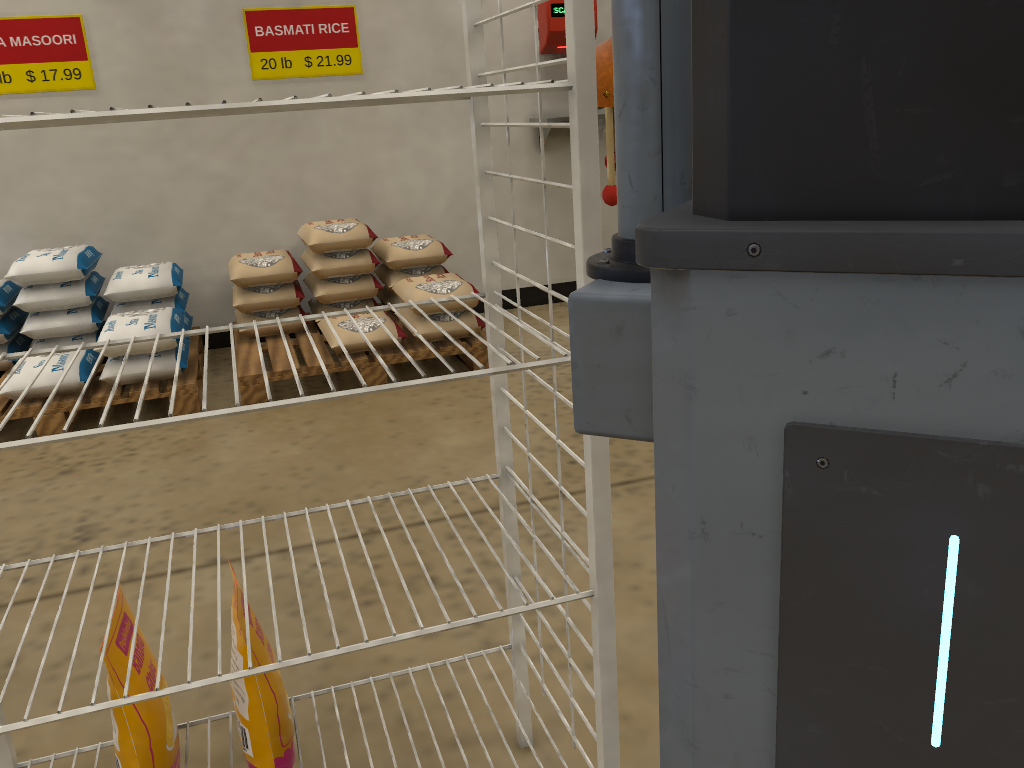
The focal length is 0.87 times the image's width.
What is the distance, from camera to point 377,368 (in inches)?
136.30

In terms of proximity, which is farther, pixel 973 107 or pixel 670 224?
pixel 670 224

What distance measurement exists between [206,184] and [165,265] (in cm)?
47.1

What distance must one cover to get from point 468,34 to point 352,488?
1658mm

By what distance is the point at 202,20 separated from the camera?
3889 millimetres

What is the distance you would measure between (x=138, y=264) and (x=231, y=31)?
112.0 centimetres

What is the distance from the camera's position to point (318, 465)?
9.074 ft

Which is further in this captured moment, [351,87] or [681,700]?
[351,87]

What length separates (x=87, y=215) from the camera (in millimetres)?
3956

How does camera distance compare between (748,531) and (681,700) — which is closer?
(748,531)

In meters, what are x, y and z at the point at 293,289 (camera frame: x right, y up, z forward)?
(-0.937, 0.405, 3.829)

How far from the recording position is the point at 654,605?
1888 mm

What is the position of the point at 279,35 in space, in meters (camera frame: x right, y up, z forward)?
(-1.039, 1.558, 3.992)

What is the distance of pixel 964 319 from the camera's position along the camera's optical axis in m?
0.30

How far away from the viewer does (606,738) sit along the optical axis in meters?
1.07

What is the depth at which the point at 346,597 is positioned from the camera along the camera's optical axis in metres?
2.00

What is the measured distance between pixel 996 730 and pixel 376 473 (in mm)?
2417

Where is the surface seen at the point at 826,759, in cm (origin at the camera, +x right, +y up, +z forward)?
(13.1, -15.6, 37.1)

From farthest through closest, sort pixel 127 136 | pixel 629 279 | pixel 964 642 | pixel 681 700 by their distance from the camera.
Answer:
pixel 127 136, pixel 629 279, pixel 681 700, pixel 964 642

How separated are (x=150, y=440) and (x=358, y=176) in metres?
1.75

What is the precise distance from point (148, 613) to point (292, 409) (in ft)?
4.55

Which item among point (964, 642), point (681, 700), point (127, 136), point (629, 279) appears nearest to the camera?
point (964, 642)

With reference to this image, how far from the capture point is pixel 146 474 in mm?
2787
